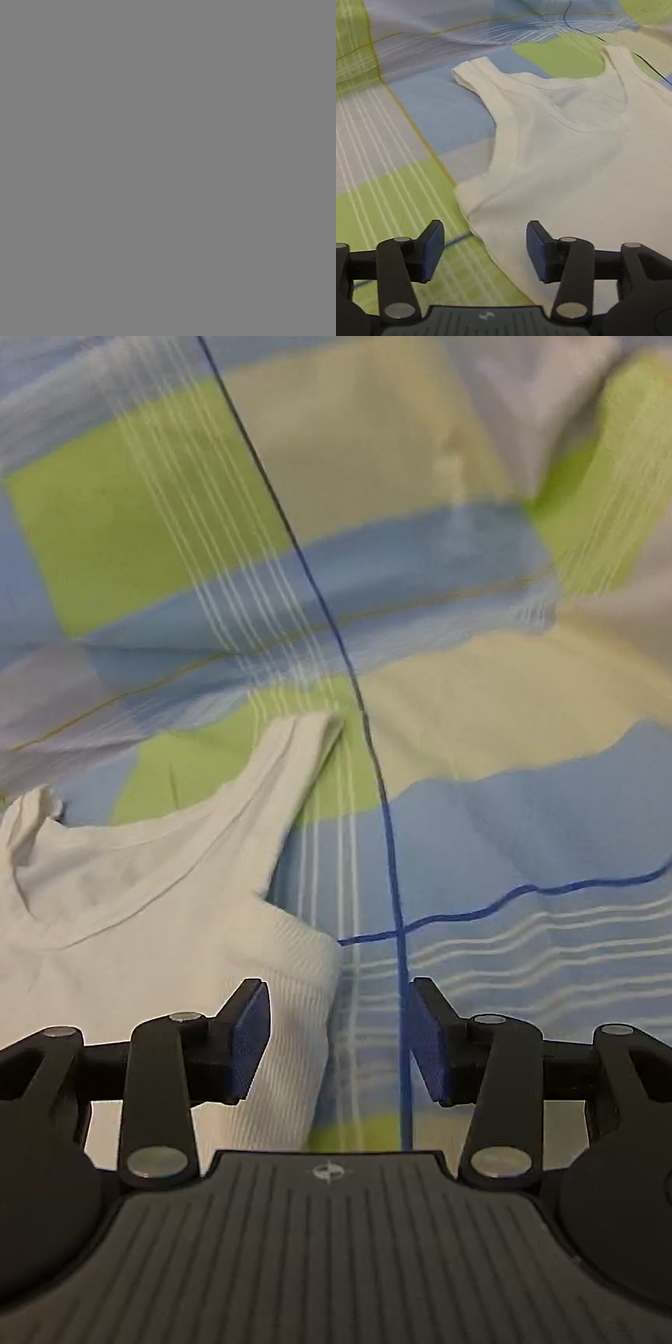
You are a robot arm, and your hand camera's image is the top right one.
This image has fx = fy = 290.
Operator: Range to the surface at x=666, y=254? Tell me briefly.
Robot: About 174mm from the camera.
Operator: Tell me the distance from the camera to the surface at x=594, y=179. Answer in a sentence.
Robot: The surface at x=594, y=179 sits about 213mm away.
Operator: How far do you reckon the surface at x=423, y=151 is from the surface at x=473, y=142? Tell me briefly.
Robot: Best guess: 42mm.
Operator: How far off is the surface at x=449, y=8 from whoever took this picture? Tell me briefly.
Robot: Roughly 292mm from the viewpoint.
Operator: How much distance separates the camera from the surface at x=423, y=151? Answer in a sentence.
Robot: It's 227mm away.
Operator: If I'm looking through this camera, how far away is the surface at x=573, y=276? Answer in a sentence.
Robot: It's about 79mm away.
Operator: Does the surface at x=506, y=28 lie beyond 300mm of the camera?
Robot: Yep
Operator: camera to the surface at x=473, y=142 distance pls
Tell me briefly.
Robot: Depth: 238mm.
